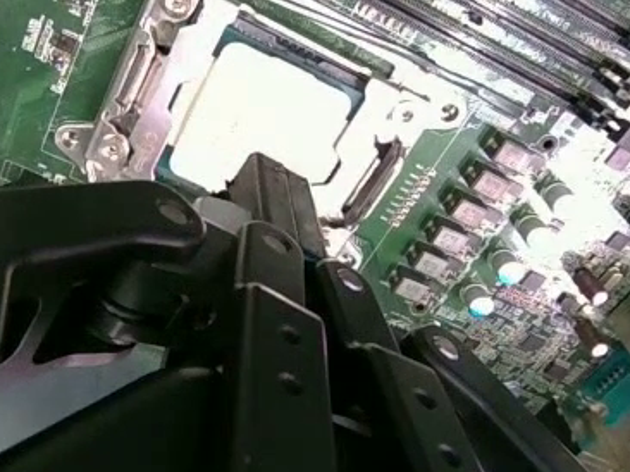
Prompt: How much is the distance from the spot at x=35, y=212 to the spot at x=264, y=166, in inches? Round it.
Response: about 3 inches

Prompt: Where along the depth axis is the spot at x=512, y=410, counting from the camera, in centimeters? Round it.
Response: about 12 centimeters

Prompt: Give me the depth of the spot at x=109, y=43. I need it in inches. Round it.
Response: about 7 inches

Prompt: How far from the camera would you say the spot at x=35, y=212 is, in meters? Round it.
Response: about 0.09 meters

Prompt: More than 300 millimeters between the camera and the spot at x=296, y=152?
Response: nope

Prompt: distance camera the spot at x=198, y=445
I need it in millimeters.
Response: about 76 millimeters

